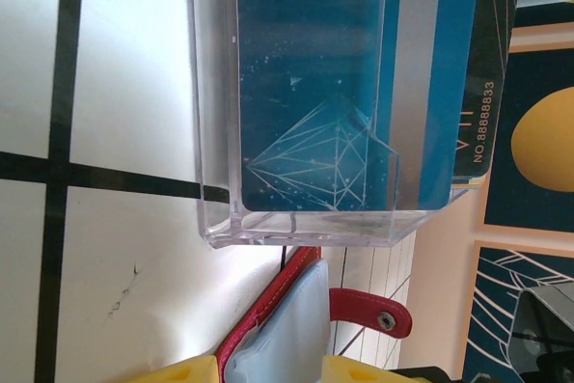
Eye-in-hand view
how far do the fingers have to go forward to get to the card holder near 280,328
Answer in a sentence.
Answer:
Counting only the direction the gripper points, the card holder near 280,328 is ahead of the jaw tips by 4.1 cm.
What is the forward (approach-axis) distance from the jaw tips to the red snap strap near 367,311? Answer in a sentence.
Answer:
The axial distance from the jaws to the red snap strap near 367,311 is 8.4 cm.
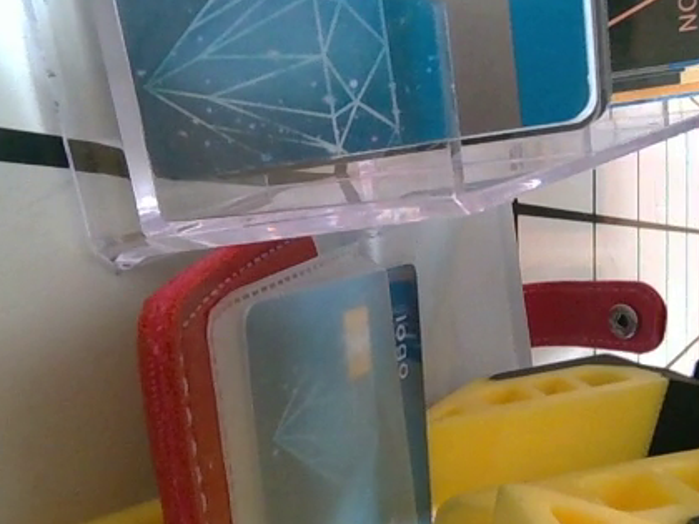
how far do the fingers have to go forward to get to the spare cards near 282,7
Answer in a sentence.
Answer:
Counting only the direction the gripper points, the spare cards near 282,7 is ahead of the jaw tips by 1.4 cm.
